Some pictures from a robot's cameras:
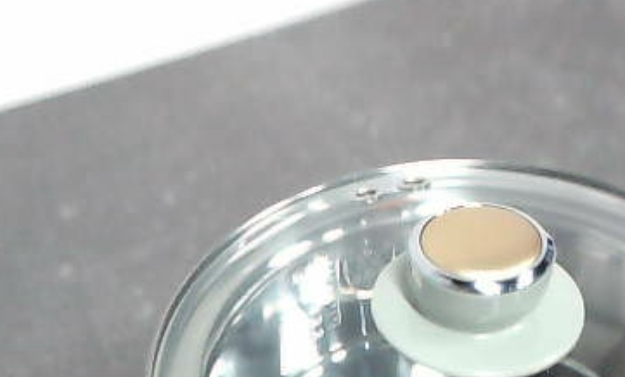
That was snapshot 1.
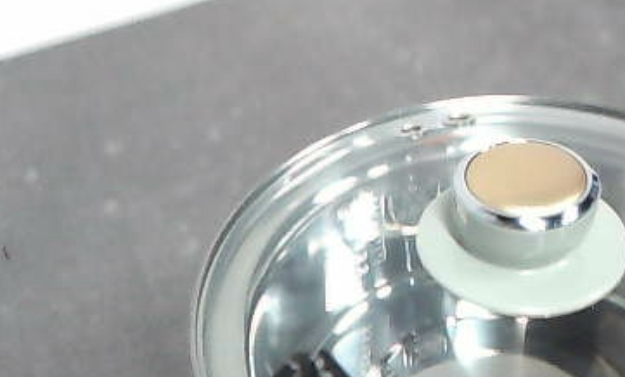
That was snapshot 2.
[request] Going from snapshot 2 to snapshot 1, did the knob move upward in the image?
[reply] no
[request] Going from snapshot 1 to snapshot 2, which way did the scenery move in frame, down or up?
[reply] up
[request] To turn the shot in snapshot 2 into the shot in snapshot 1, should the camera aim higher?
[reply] yes
